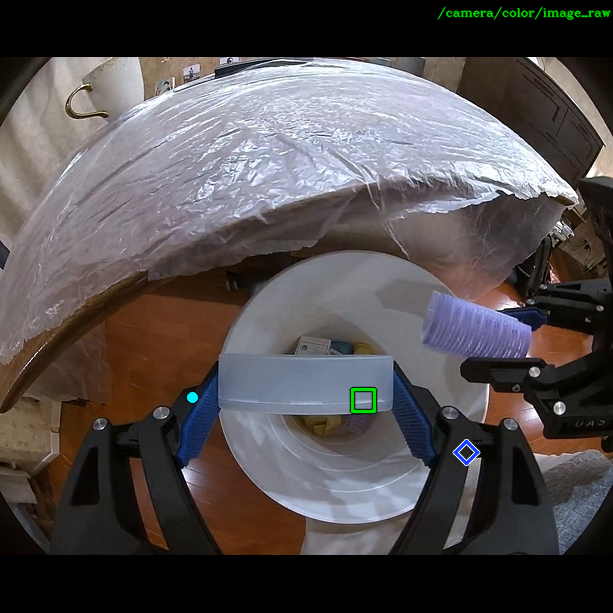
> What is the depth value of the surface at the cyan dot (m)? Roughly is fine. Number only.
0.08
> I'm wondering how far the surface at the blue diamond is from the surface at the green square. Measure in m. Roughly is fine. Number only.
0.05
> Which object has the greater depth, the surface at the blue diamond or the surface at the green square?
surface at the green square
